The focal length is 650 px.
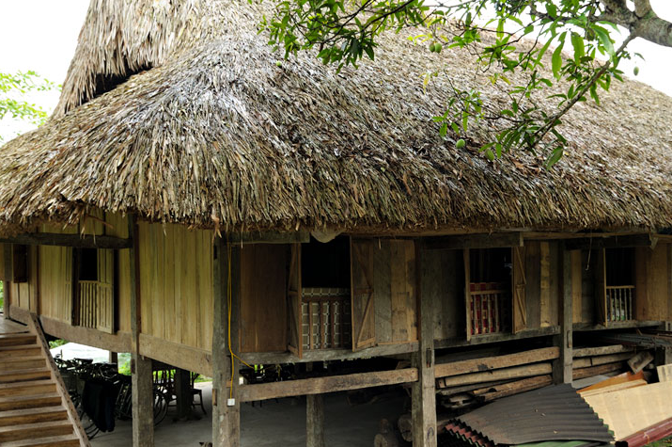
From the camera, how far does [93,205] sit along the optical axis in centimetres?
559

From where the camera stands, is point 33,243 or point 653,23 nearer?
point 653,23

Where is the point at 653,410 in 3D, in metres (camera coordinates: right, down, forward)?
(4.46, 2.62, 8.77)

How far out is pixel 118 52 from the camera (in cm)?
893

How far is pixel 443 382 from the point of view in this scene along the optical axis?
792 cm

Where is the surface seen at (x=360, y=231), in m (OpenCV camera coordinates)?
(0.25, 0.09, 6.42)

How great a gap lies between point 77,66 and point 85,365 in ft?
21.5

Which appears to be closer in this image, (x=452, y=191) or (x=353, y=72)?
(x=452, y=191)

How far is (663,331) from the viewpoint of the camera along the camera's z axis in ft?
32.6

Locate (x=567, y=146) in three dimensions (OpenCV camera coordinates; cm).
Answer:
(282, -94, 785)

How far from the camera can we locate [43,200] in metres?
5.79

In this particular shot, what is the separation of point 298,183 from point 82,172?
1877 mm

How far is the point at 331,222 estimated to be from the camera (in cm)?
565

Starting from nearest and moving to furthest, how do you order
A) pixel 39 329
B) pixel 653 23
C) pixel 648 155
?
1. pixel 653 23
2. pixel 648 155
3. pixel 39 329

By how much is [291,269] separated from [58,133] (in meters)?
3.18

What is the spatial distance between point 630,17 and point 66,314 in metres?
8.72

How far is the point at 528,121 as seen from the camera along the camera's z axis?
6147 millimetres

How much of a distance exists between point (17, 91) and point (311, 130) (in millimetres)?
18327

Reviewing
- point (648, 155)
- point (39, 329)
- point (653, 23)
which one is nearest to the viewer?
point (653, 23)

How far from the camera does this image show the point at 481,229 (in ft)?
22.0

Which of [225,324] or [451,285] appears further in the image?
[451,285]

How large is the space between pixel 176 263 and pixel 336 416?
246 inches

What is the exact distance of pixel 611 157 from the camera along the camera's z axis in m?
8.24
